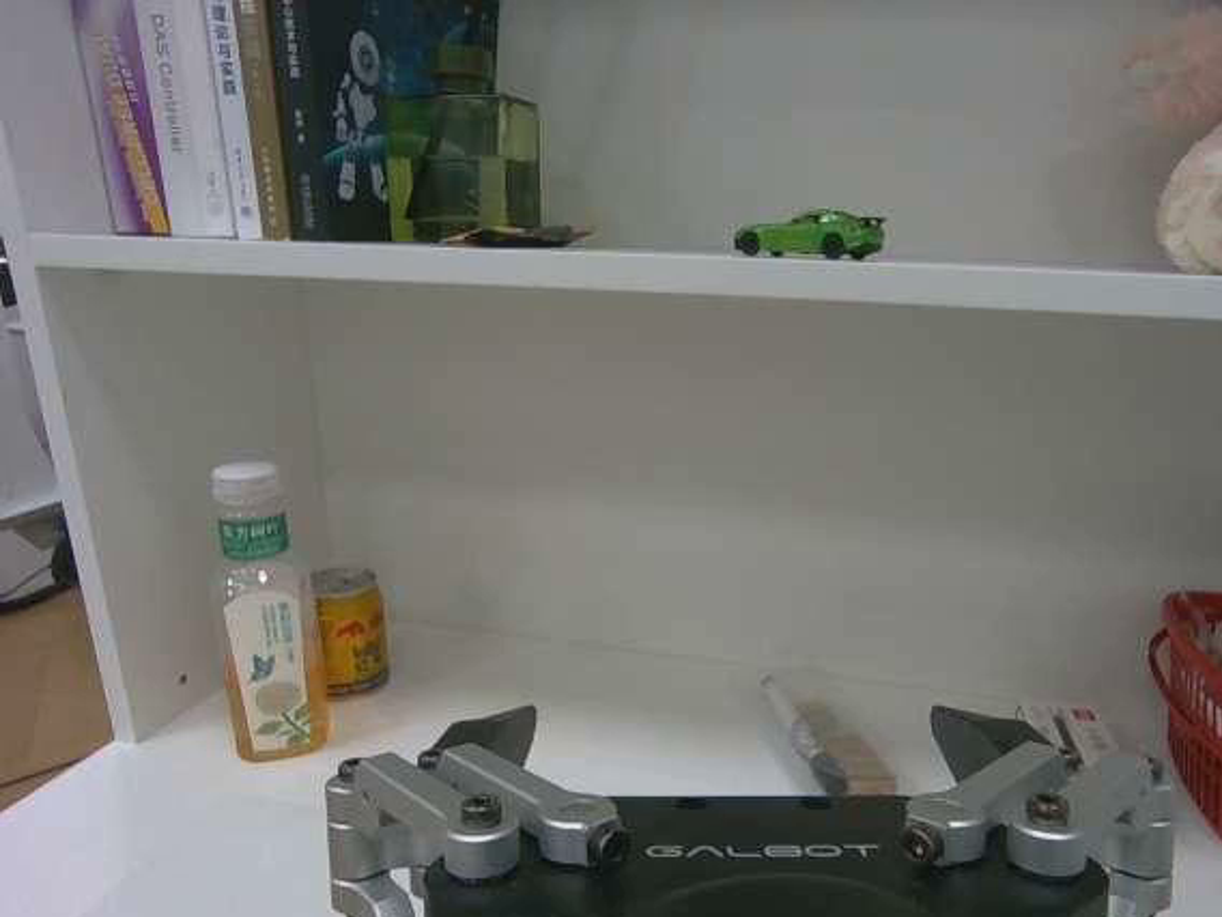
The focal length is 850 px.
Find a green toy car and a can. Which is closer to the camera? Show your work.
Green toy car: pixel (810, 233), depth ≈ 44.4 cm
Can: pixel (349, 629), depth ≈ 64.6 cm
Compare the depths: 44.4 < 64.6
Closer: green toy car
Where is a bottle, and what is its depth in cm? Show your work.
Location: (267, 612)
Edges: (242, 461), (286, 757)
Span in the image = sqrt((286 - 242)^2 + (757 - 461)^2) = 299 px
True span ≈ 20.8 cm
Depth = focal length * true span / span in the image = 850 * 20.8 / 299 = 59.1 cm
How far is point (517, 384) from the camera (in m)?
0.710
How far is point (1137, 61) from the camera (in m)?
0.463
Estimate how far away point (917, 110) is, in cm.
58.0
